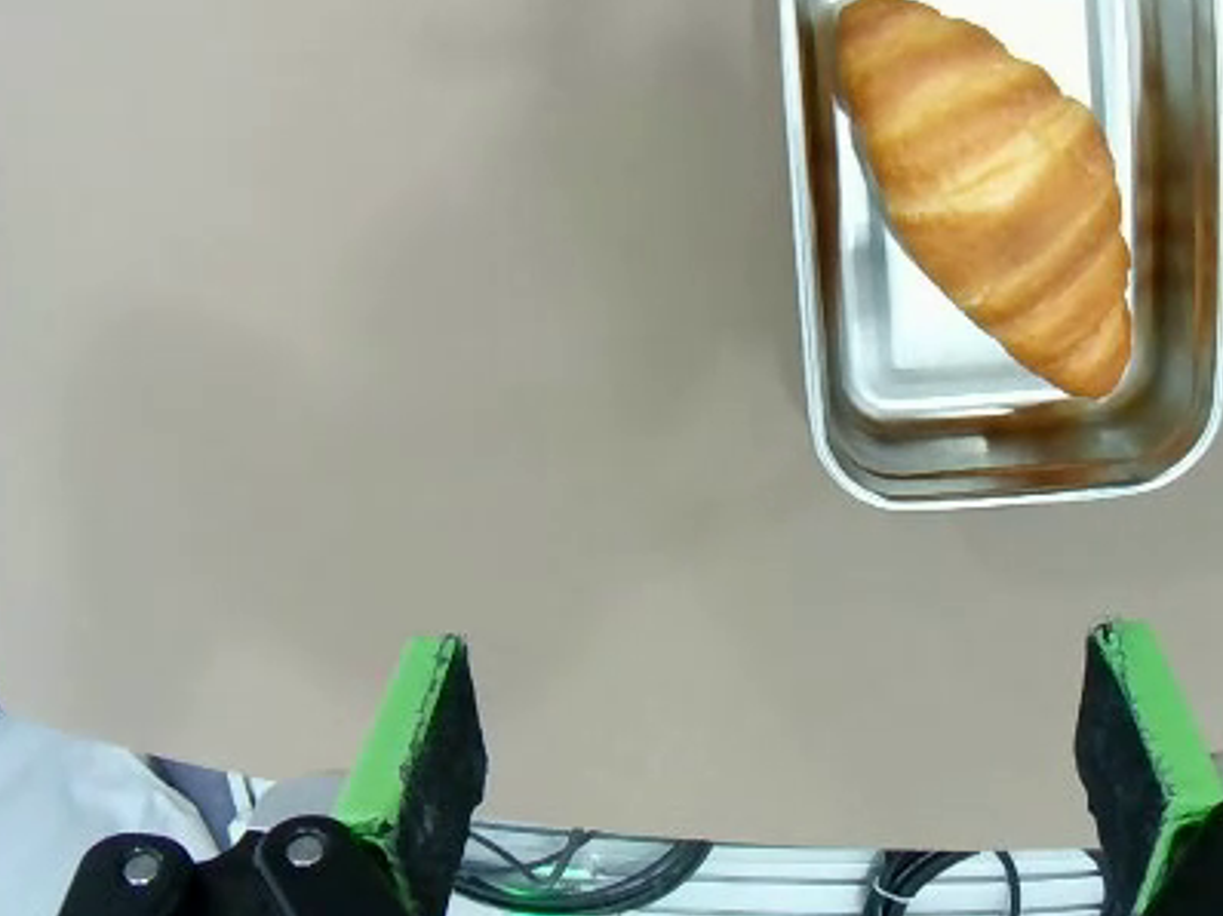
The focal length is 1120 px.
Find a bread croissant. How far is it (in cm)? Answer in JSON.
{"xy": [994, 167], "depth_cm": 30.9}
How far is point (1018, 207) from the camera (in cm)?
31.0
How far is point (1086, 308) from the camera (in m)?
0.33
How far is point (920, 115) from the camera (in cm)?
31.4
